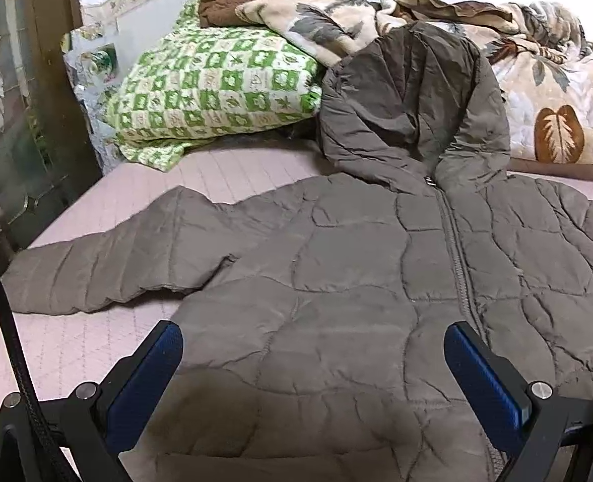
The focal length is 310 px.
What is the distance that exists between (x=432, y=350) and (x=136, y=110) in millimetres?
669

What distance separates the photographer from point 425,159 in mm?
443

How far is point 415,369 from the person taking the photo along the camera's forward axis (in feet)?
0.60

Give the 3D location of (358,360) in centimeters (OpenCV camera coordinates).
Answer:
(4.1, 8.0, 19.3)

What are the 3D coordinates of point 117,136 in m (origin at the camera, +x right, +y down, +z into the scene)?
(-0.417, -0.235, 0.600)

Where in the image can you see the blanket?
(568, 97)

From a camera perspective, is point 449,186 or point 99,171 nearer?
point 449,186

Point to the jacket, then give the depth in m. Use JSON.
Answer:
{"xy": [367, 299], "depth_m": 0.240}

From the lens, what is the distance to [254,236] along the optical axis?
31.8 centimetres

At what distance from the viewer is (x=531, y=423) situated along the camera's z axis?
0.163 feet

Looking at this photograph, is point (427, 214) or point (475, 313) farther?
point (427, 214)

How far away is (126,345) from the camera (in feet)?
0.84

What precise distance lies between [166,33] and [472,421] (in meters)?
1.13

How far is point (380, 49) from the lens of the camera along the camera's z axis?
14.16 inches

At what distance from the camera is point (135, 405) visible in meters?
0.07

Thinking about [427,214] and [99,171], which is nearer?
[427,214]

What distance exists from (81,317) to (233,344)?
219 millimetres

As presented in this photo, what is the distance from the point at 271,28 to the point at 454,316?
539 millimetres

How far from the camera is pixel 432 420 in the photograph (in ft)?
0.49
